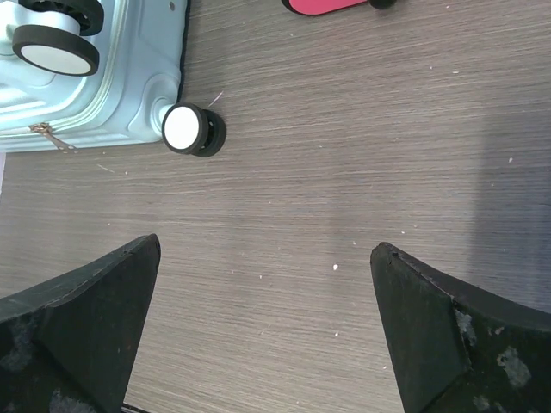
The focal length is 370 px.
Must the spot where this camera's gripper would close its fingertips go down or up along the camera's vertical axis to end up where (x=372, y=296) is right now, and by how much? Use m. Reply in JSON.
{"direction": "down", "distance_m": 0.064}

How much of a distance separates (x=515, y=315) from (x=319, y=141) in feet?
1.040

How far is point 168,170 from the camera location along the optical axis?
46.1 cm

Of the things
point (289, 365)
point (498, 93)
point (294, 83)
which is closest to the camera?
point (498, 93)

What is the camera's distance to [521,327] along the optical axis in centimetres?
6.3

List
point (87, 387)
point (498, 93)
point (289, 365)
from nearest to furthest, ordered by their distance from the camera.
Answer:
point (87, 387) → point (498, 93) → point (289, 365)

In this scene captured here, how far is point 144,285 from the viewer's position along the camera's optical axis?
0.135 metres

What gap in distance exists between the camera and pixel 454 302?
3.34 inches

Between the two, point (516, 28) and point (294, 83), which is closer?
point (516, 28)

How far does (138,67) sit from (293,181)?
19.8 centimetres

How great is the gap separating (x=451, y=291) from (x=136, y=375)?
0.451 meters

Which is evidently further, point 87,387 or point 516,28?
point 516,28

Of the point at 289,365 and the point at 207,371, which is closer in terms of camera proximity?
the point at 289,365

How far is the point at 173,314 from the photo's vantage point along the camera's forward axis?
0.432 m

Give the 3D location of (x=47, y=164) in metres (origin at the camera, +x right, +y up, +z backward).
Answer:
(-0.353, 0.065, -0.569)

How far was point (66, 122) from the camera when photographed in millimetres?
359

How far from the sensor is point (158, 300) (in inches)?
17.46

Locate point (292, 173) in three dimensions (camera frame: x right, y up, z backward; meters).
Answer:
(0.017, 0.034, -0.388)

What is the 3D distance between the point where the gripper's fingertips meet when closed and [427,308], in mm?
69

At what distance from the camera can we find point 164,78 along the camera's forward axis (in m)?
0.415

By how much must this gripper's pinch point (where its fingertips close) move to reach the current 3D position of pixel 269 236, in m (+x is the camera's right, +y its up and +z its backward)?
(-0.001, -0.014, -0.241)

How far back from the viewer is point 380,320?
0.333 m

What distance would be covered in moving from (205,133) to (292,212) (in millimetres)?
123

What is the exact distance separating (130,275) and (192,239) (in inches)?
12.43

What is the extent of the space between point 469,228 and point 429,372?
0.248m

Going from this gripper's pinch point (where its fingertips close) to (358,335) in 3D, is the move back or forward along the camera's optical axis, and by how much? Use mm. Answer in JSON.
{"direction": "forward", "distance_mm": 190}

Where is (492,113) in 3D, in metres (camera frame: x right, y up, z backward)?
(0.183, 0.079, -0.314)
